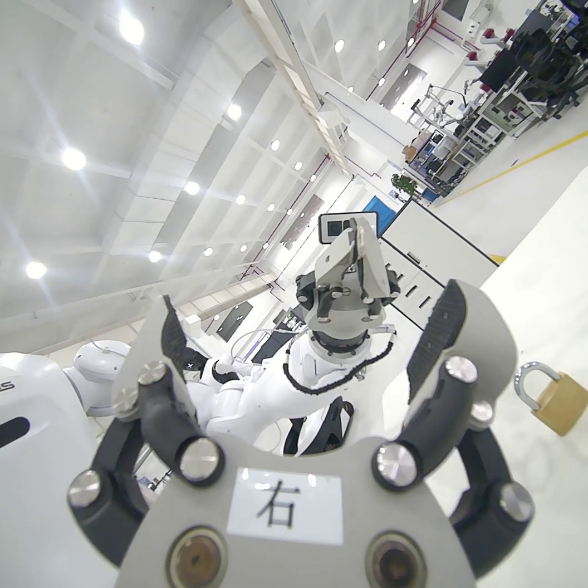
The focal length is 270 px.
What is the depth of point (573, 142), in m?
2.53
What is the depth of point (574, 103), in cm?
319.7
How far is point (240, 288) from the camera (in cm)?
756.7
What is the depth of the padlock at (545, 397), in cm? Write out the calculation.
Physical size ≈ 4.6 cm
Opposite edges: (533, 414), (564, 373)
Size in pixels = √((564 − 533)² + (414 − 373)²) = 51 px
Depth = focal length × physical size / size in pixels = 270 × 4.6 / 51 = 24.4 cm
